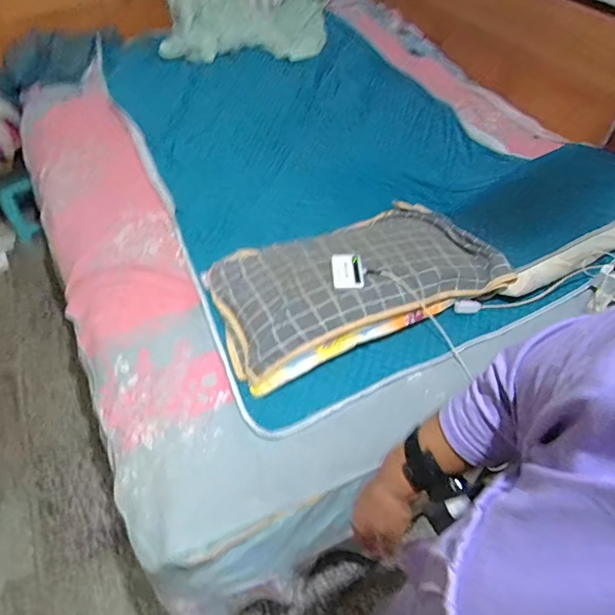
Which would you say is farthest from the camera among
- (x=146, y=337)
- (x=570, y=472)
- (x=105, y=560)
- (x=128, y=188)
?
(x=128, y=188)

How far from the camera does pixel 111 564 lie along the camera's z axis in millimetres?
1260

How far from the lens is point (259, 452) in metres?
0.883

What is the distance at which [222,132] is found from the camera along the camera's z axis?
1704 millimetres

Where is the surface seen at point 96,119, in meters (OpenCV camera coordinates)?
(-0.749, -0.667, 1.657)

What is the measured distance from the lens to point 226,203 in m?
1.498

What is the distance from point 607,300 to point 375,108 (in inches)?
35.92

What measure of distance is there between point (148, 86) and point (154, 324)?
113.0 cm

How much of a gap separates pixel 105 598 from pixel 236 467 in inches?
27.16

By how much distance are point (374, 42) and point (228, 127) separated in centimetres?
80.6

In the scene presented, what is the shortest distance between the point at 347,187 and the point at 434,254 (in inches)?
20.00

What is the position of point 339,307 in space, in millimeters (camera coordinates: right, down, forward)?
(67, -1, 969)

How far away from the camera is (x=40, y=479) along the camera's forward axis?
4.617 ft

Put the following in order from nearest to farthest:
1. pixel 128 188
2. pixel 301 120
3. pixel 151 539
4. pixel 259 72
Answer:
pixel 151 539 < pixel 128 188 < pixel 301 120 < pixel 259 72

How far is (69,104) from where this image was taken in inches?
68.07

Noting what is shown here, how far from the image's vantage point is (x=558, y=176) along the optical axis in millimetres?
1301

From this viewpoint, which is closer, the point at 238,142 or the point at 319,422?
the point at 319,422

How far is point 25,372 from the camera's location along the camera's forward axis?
1.668 m

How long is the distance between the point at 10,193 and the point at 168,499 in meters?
1.616

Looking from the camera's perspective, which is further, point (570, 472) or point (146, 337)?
point (146, 337)

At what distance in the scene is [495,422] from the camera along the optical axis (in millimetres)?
434

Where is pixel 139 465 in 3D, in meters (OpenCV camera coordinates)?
(-0.320, 0.300, 0.887)
